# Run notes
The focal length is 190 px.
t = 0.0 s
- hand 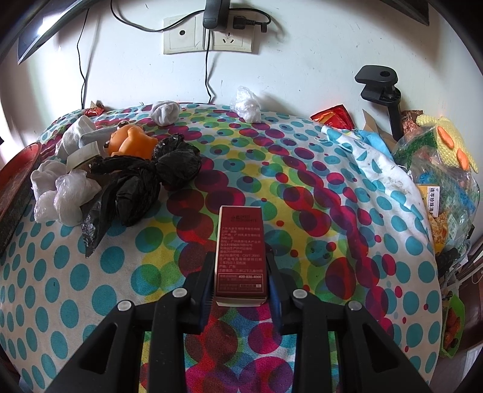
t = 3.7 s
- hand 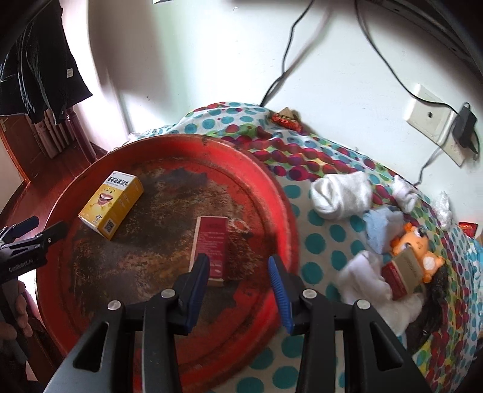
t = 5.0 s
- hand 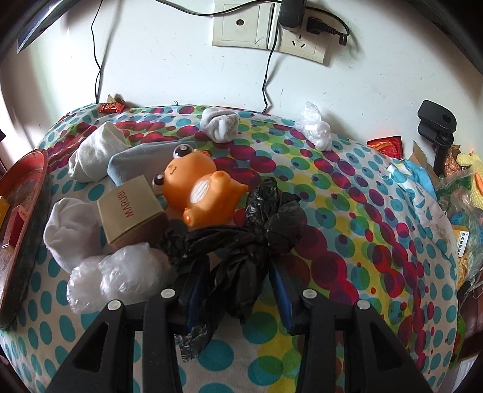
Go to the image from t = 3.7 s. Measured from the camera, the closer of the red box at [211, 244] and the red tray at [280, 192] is the red box.
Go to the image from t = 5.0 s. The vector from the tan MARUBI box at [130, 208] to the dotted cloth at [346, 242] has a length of 7 inches.
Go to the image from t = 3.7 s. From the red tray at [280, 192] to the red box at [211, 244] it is 3 inches.
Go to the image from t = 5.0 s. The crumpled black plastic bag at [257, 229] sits 5 inches from the camera.
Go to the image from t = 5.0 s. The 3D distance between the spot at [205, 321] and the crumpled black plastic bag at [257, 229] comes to 3 inches.
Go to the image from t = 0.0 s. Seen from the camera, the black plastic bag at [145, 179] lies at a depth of 5 inches.
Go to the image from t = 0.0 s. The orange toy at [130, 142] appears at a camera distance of 6 inches.
